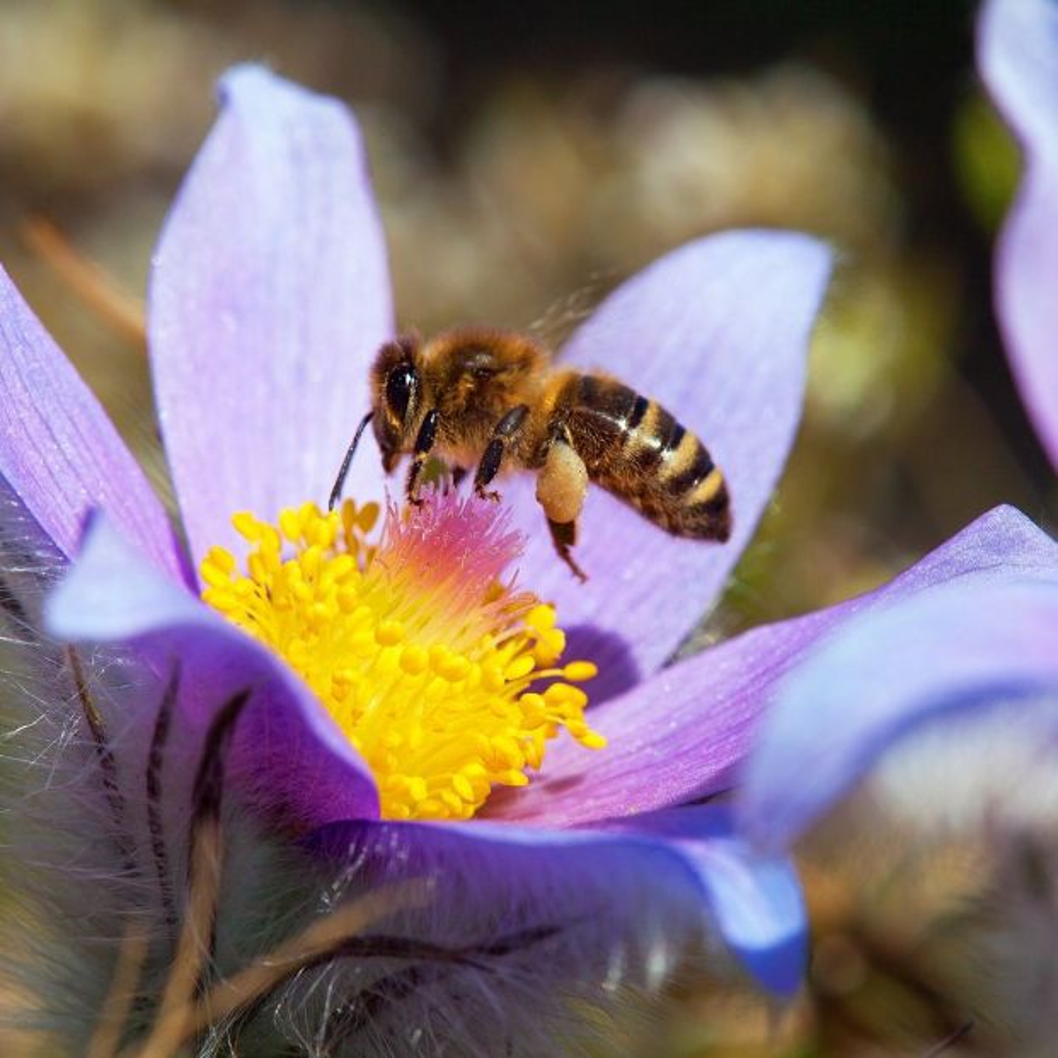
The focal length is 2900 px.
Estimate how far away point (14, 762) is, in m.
0.089
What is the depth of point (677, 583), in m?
0.101
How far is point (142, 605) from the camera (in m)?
0.073
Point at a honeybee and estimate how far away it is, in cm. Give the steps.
Location: (539, 433)
Edge pixels: (372, 379), (726, 494)
Span in the image = √((726 − 372)² + (494 − 379)²) = 372 px
True span ≈ 1.2 cm
Distance from the camera = focal length × true span / span in the image = 2900 × 1.2 / 372 = 9.4 cm
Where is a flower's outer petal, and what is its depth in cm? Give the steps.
Location: (266, 305)
Edge pixels: (239, 547), (290, 84)
Span in the image = √((290 − 239)² + (547 − 84)²) = 466 px
True span ≈ 1.6 cm
Distance from the camera = focal length × true span / span in the image = 2900 × 1.6 / 466 = 10.0 cm
